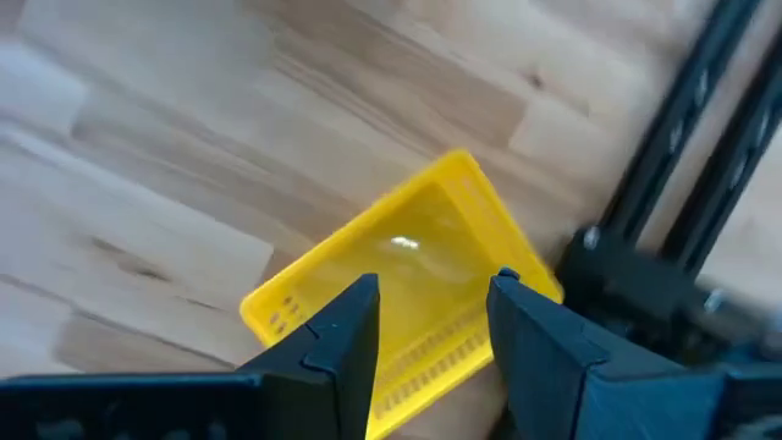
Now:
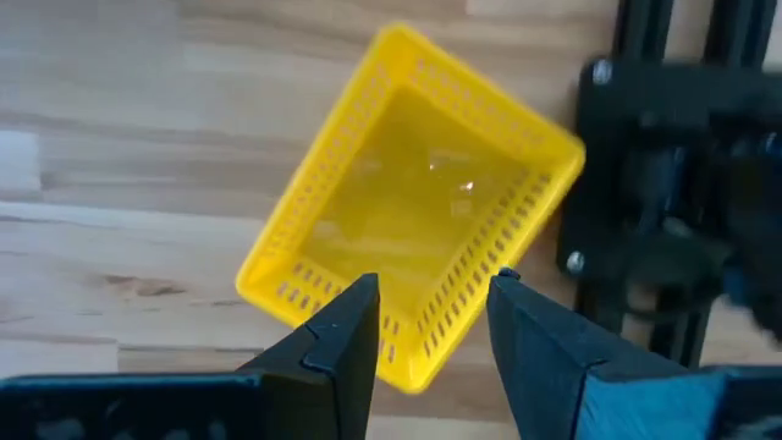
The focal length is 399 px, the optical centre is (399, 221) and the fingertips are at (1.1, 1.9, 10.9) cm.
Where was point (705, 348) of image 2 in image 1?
out of view
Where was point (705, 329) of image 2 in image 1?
out of view
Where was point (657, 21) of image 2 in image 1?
[641, 214]
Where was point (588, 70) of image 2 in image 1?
[582, 231]
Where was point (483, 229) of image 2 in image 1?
[458, 322]
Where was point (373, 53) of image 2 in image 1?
[439, 163]
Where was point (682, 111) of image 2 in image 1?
[637, 292]
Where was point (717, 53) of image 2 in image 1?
[672, 251]
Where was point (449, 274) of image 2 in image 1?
[415, 349]
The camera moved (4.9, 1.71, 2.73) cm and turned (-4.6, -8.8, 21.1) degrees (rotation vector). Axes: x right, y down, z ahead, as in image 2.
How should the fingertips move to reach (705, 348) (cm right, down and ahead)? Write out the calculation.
In image 1: out of view, so can't triangulate
Depth ≈ 26.9 cm
Right of the camera ≈ 20.9 cm
Down from the camera ≈ 8.7 cm
Offset = (right, down, depth) - fingertips = (20.9, 8.7, 26.9) - (1.1, 1.9, 10.9) = (19.8, 6.8, 16.0) cm
Would closing now pinch that exact spot? no
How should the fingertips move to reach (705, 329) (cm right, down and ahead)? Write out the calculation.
In image 1: out of view, so can't triangulate
Depth ≈ 25.7 cm
Right of the camera ≈ 20.0 cm
Down from the camera ≈ 7.0 cm
Offset = (right, down, depth) - fingertips = (20.0, 7.0, 25.7) - (1.1, 1.9, 10.9) = (18.9, 5.1, 14.8) cm
Would closing now pinch that exact spot? no
